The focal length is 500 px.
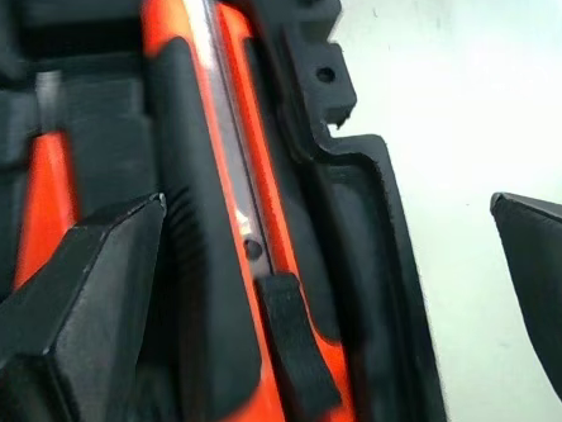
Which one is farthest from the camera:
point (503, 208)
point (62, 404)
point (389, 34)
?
point (389, 34)

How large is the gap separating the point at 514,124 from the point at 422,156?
3.6cm

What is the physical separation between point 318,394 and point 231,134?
6.1 cm

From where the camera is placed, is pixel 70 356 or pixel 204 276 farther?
pixel 204 276

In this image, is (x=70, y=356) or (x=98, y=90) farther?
(x=98, y=90)

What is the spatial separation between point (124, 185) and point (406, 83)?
9.5 centimetres

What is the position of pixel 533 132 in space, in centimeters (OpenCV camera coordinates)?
(8.1, -2.5, 15.8)

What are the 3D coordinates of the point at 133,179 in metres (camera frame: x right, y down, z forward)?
(-0.033, -0.007, 0.112)

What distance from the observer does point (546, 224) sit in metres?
0.085

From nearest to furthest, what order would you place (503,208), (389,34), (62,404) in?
(62,404), (503,208), (389,34)

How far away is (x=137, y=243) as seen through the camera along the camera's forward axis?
88mm

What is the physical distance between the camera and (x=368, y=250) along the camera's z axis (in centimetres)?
11.1

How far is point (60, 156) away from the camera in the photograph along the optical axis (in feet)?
0.366

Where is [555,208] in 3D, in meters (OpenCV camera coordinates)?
(0.049, 0.000, 0.087)

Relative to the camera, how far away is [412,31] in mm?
165

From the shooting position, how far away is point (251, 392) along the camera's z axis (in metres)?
0.097

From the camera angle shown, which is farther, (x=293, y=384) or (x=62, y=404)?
(x=293, y=384)

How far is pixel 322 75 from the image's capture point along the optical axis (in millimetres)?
123

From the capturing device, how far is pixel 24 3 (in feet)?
0.398

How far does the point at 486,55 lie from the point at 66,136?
0.135m

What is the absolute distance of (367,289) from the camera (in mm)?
108

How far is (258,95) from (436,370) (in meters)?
0.075

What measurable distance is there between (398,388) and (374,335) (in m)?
0.012
